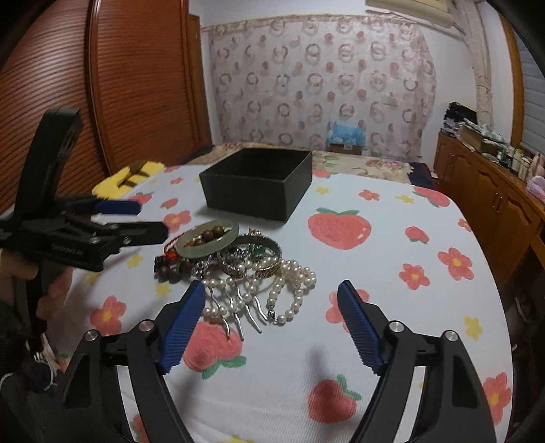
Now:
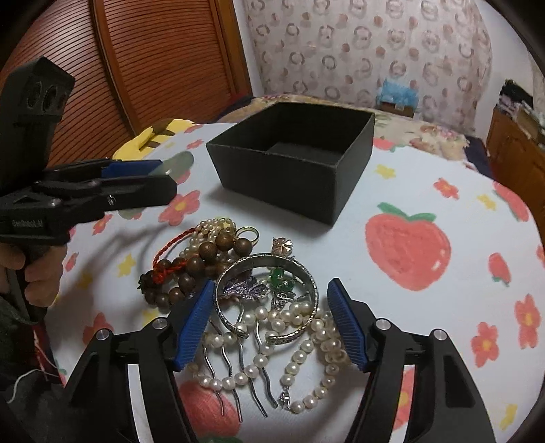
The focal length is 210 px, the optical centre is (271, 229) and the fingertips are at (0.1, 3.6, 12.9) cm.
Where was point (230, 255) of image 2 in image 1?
[221, 239]
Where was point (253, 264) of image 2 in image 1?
[237, 243]
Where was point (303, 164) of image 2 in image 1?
[263, 182]
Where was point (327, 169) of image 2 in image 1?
[278, 184]
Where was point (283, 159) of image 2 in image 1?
[250, 180]
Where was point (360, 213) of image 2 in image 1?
[304, 214]
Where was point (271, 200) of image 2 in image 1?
[244, 210]
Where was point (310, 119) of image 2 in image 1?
[268, 159]
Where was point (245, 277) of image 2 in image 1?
[234, 249]
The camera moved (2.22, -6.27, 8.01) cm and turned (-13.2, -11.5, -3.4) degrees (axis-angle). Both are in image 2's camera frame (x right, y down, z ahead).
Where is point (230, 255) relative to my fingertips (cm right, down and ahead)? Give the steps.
In image 1: (221, 239)
Lens distortion: small
Corrected for the turn = (221, 239) rotated by (13.2, 11.5, 3.4) degrees = (265, 189)
Parallax in y = 189 - 255 = -66 px
Pixels from centre = 189 - 229 = -40 px
Depth = (focal length * move down - pixels from centre * move ahead) / parallax = (210 * (-6.27) - (-40) * 8.01) / (-66) = (-1316.7 - (-320.4)) / (-66) = -996.3 / (-66) = 15.1 cm
Right of the camera ~ -3.1 cm
Down from the camera ~ 1.8 cm
From the fingertips = (right, down, depth) - fingertips = (-3.1, 1.8, 15.1) - (0.1, 3.6, 12.9) = (-3.2, -1.8, 2.2) cm
Would closing now pinch that exact spot? no
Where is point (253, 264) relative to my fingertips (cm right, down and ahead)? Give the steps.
In image 1: (237, 243)
Lens distortion: small
Corrected for the turn = (237, 243) rotated by (13.2, 11.5, 3.4) degrees = (280, 193)
Parallax in y = 193 - 264 = -71 px
Pixels from centre = 193 - 229 = -36 px
Depth = (focal length * move down - pixels from centre * move ahead) / parallax = (210 * (-6.27) - (-36) * 8.01) / (-71) = (-1316.7 - (-288.36)) / (-71) = -1028.34 / (-71) = 14.5 cm
Right of the camera = (x - centre x) * depth / focal length = (253 - 271) * 14.5 / 210 = -1.2 cm
Down from the camera = (y - centre y) * depth / focal length = (264 - 229) * 14.5 / 210 = 2.4 cm
From the fingertips = (right, down, depth) - fingertips = (-1.2, 2.4, 14.5) - (0.1, 3.6, 12.9) = (-1.3, -1.2, 1.6) cm
Would closing now pinch that exact spot? no
